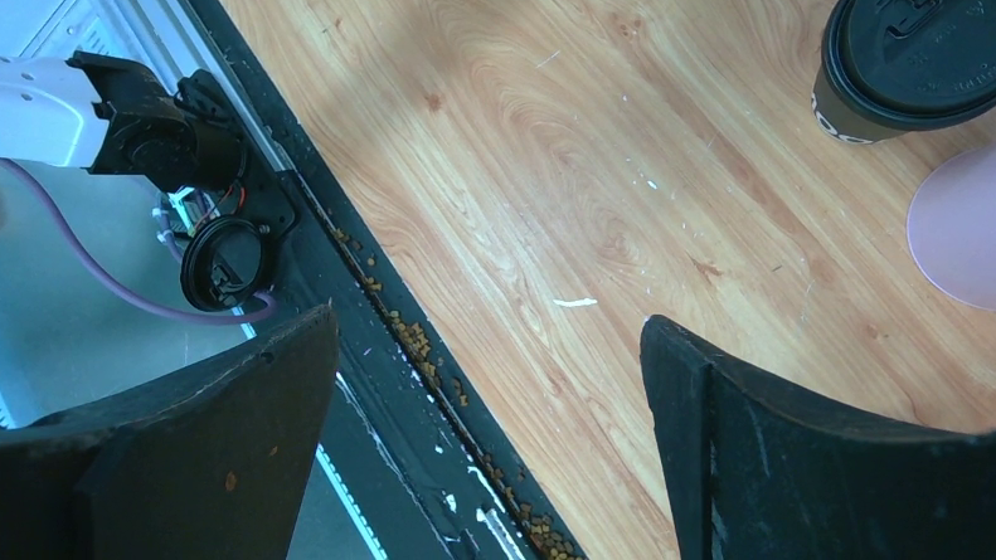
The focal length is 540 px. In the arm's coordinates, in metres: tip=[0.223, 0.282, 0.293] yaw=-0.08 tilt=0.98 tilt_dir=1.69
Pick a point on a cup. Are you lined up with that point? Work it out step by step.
Cup: at (980, 204)
Going straight down, the gripper lands at: (611, 302)
Gap right in the image ≈ 0.198 m
Gap up in the image ≈ 0.050 m
Image right, in the arm's axes = (cos(yaw), sin(yaw)) = (cos(-0.08), sin(-0.08)) = (0.997, -0.080)
Image up, in the arm's axes = (-sin(yaw), cos(yaw)) = (0.080, 0.997)
Move = gap right × image right + gap up × image up = 0.198 × (0.997, -0.080) + 0.050 × (0.080, 0.997) = (0.201, 0.034) m
Goal = tip + move = (0.223, 0.282) + (0.201, 0.034) = (0.424, 0.316) m
Length of the move = √(0.201² + 0.034²) = 0.204 m
Lined up (within 0.02 m)? 0.204 ≥ 0.02, so no
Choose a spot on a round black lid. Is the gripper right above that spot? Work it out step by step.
Round black lid: at (943, 19)
Going straight down, the gripper lands at: (611, 302)
Gap right in the image ≈ 0.175 m
Gap up in the image ≈ 0.135 m
Image right, in the arm's axes = (cos(yaw), sin(yaw)) = (cos(-0.08), sin(-0.08)) = (0.997, -0.080)
Image up, in the arm's axes = (-sin(yaw), cos(yaw)) = (0.080, 0.997)
Move = gap right × image right + gap up × image up = 0.175 × (0.997, -0.080) + 0.135 × (0.080, 0.997) = (0.185, 0.121) m
Goal = tip + move = (0.223, 0.282) + (0.185, 0.121) = (0.408, 0.403) m
Length of the move = √(0.185² + 0.121²) = 0.221 m
Lined up (within 0.02 m)? 0.221 ≥ 0.02, so no
